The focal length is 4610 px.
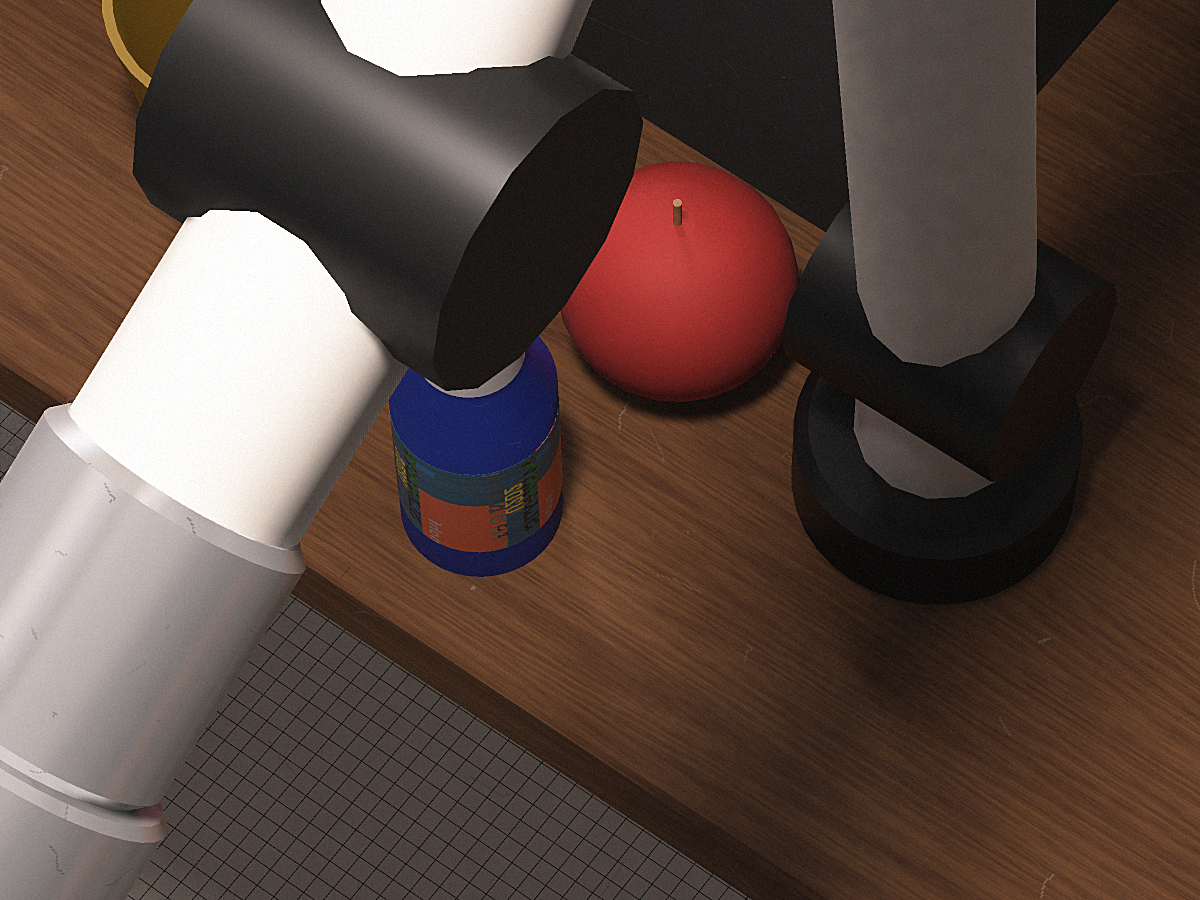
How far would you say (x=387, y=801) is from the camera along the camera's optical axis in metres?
2.293

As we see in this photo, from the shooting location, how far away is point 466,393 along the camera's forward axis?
1238 millimetres

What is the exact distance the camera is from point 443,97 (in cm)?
79.1

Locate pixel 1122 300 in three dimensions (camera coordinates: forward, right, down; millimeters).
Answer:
(1354, 153, -44)

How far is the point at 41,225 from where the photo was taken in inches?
54.02

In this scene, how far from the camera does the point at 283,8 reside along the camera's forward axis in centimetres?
80.1

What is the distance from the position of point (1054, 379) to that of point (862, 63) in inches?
7.12

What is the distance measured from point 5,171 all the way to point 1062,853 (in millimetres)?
380

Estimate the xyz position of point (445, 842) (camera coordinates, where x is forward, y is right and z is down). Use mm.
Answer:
(2281, -76, 194)

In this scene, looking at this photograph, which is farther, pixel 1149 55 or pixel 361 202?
pixel 1149 55

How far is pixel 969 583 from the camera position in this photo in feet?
4.237

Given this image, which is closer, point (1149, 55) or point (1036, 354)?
point (1036, 354)

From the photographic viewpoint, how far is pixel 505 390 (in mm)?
1243

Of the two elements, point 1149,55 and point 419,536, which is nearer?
point 419,536

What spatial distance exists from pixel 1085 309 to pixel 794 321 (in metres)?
0.078

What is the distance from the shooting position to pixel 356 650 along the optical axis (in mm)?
2335

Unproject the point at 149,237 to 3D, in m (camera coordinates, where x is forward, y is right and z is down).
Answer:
(1.369, -0.134, -0.063)

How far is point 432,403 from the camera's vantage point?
1246mm

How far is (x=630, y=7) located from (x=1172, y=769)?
272mm

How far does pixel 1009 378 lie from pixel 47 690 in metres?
0.451

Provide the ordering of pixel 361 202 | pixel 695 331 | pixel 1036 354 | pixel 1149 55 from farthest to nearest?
1. pixel 1149 55
2. pixel 695 331
3. pixel 1036 354
4. pixel 361 202

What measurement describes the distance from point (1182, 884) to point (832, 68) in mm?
247

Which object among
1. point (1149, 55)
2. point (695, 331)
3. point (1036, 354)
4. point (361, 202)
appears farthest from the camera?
point (1149, 55)
